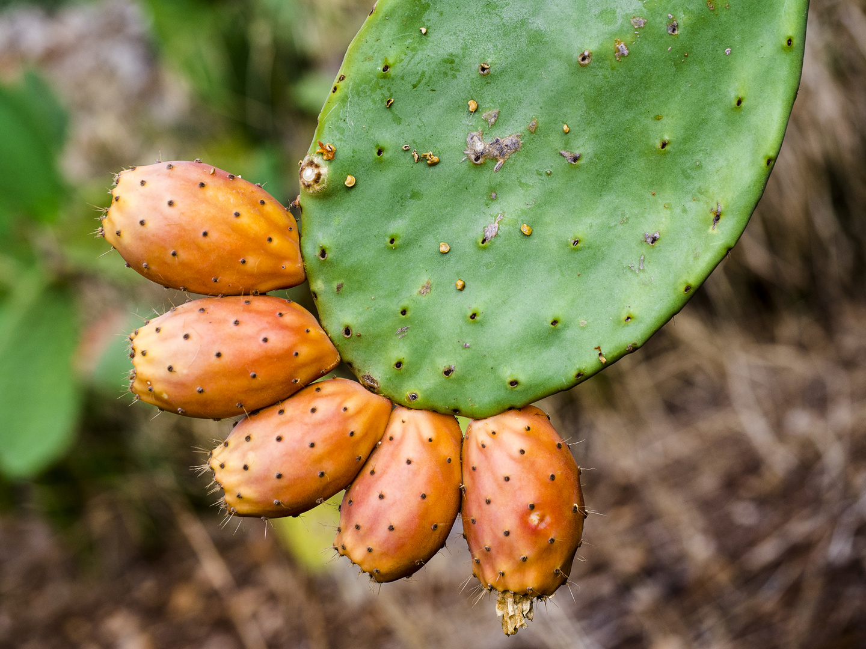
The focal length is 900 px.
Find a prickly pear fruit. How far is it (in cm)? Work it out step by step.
Position in the image: (519, 508)
Edges: (516, 411), (523, 624)
Span in the image = √((523 - 516)² + (624 - 411)²) = 213 px
Actual span ≈ 8.3 cm
Distance from the camera = focal length · actual span / span in the image = 900 · 8.3 / 213 = 35.1 cm
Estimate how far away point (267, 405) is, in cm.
35.7
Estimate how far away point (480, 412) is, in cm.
37.1
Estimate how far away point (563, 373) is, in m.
0.370
